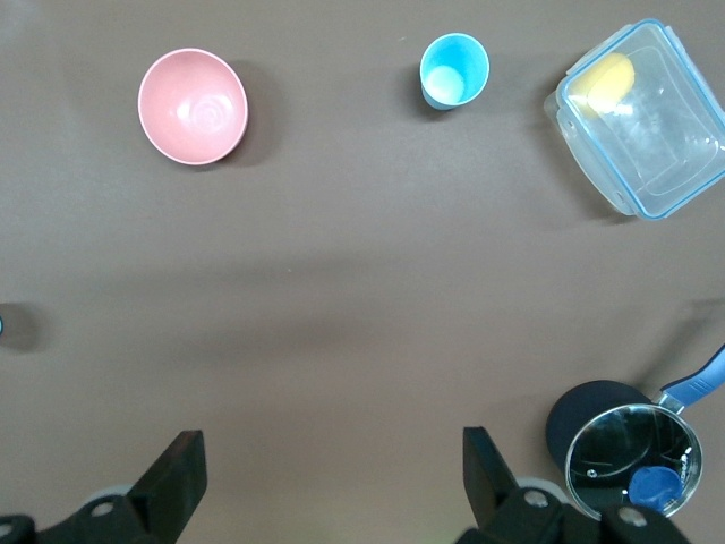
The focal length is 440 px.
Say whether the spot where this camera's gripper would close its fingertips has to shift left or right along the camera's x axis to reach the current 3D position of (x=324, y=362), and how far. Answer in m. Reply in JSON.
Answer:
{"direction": "left", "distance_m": 0.048}

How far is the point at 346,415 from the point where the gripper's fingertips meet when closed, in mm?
506

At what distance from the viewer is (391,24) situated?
55.2cm

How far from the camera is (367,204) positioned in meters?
0.593

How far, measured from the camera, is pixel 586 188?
578 mm

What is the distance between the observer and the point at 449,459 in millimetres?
654

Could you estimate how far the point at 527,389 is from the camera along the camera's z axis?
0.631m

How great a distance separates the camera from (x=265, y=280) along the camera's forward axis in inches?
24.24

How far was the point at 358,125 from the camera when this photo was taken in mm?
575

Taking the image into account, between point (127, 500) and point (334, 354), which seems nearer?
point (127, 500)

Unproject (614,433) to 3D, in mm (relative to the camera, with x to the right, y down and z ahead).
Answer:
(333, 214, 581)

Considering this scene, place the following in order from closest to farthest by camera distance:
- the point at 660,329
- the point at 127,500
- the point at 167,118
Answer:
1. the point at 127,500
2. the point at 167,118
3. the point at 660,329

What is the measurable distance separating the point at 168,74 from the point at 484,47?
1.305 feet

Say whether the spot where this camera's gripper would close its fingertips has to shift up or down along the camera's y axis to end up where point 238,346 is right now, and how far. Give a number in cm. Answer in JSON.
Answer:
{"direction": "down", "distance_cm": 4.5}

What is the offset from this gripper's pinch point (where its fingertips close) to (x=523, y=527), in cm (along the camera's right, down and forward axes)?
(4.5, -0.5, -7.0)

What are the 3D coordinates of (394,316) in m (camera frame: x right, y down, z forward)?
(0.042, 0.060, 0.618)

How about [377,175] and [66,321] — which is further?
[66,321]

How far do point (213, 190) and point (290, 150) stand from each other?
0.120 metres

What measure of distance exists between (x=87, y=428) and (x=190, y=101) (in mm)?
514

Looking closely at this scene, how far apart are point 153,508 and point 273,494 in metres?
0.634

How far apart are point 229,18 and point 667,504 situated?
0.820m

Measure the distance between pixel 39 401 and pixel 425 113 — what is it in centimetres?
70.9

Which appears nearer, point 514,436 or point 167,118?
point 167,118

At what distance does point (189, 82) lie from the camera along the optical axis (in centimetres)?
55.4

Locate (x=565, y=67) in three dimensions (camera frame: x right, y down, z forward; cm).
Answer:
(25.5, -26.3, 55.3)

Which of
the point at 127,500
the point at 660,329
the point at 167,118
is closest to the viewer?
the point at 127,500

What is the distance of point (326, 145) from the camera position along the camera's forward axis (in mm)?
581
